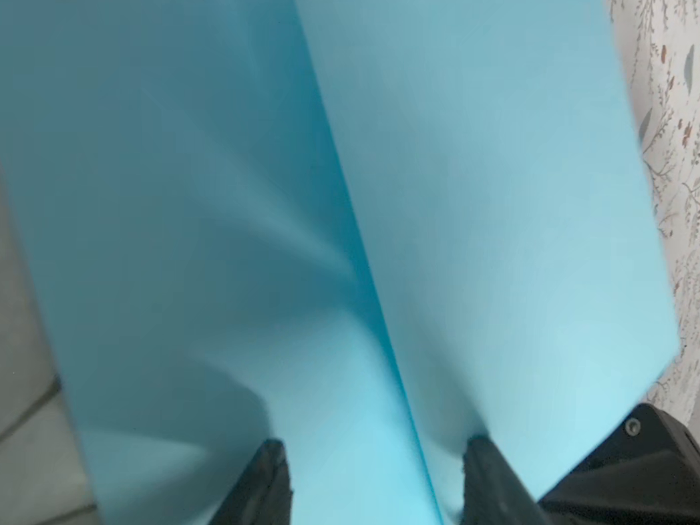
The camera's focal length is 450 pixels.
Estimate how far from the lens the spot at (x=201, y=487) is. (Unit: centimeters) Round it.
Around 10 centimeters
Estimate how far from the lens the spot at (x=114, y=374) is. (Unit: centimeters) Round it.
Around 8 centimeters
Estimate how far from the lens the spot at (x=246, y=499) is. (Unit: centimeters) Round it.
Around 8 centimeters
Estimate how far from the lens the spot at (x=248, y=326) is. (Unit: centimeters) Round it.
Around 9 centimeters
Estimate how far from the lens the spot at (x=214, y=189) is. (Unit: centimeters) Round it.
Around 8 centimeters
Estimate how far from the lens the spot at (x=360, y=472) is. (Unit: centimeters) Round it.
Around 11 centimeters
